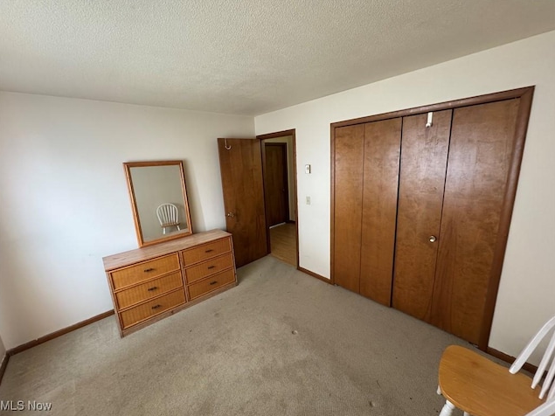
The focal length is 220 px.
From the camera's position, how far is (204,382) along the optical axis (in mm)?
1606

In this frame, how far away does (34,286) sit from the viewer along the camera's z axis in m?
2.00

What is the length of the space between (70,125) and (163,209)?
3.73ft

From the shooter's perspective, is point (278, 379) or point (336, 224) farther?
point (336, 224)

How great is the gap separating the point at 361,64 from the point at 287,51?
2.02 ft

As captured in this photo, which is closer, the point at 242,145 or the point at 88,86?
the point at 88,86

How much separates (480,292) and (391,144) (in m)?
1.41

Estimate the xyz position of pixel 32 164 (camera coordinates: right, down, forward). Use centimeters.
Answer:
(-214, -38, 190)

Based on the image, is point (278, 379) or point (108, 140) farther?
point (108, 140)

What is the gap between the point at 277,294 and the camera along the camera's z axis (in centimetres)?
265

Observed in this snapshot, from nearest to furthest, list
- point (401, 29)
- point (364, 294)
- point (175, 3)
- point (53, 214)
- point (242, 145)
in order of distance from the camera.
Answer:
point (175, 3)
point (401, 29)
point (53, 214)
point (364, 294)
point (242, 145)

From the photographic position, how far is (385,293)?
233cm

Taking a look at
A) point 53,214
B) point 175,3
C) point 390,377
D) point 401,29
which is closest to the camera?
point 175,3

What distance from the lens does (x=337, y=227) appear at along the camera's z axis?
2.59 meters

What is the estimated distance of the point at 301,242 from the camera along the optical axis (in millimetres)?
3122

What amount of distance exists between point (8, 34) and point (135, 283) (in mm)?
1897

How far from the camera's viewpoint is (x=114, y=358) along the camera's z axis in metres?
1.84

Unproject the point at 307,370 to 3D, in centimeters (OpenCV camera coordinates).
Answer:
(23, 125, 166)

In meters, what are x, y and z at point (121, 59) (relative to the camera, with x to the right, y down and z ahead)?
(-0.99, -0.94, 1.38)

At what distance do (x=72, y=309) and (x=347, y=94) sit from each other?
356cm

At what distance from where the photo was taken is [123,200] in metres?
2.38

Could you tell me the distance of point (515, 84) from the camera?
140cm

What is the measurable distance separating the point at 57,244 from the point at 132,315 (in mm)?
974
